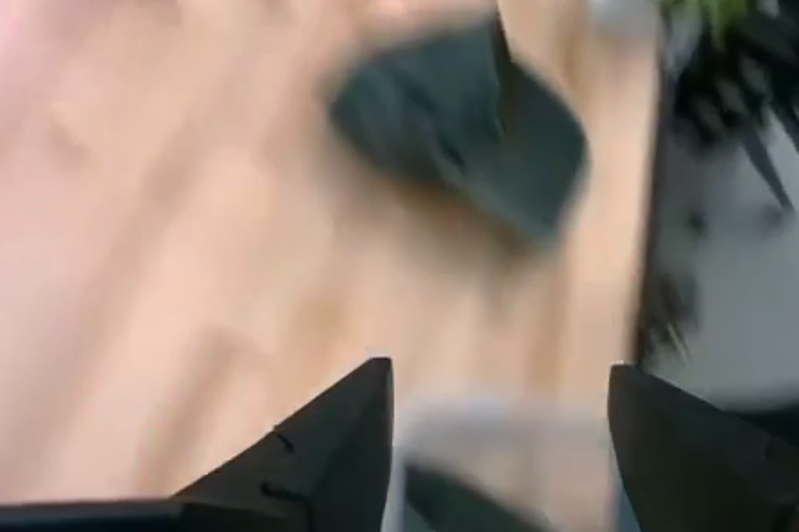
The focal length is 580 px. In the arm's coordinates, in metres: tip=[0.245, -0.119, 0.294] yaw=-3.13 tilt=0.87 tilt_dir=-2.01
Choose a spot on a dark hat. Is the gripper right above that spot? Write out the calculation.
Dark hat: at (445, 111)
Where the gripper would land: (252, 490)
Offset right in the image ≈ 0.101 m
Offset up in the image ≈ 0.283 m
Image right, in the arm's axes = (cos(yaw), sin(yaw)) = (cos(-3.13), sin(-3.13)) = (-1.000, -0.012)
Image up, in the arm's axes = (-sin(yaw), cos(yaw)) = (0.012, -1.000)
Move = offset right * image right + offset up * image up = 0.101 * (-1.000, -0.012) + 0.283 * (0.012, -1.000) = (-0.098, -0.284) m
Target = tip + move = (0.245, -0.119) + (-0.098, -0.284) = (0.147, -0.403) m
Distance to move = sqrt((-0.098)^2 + (-0.284)^2) = 0.300 m
Lined up (within 0.02 m)? 0.300 >= 0.02, so no
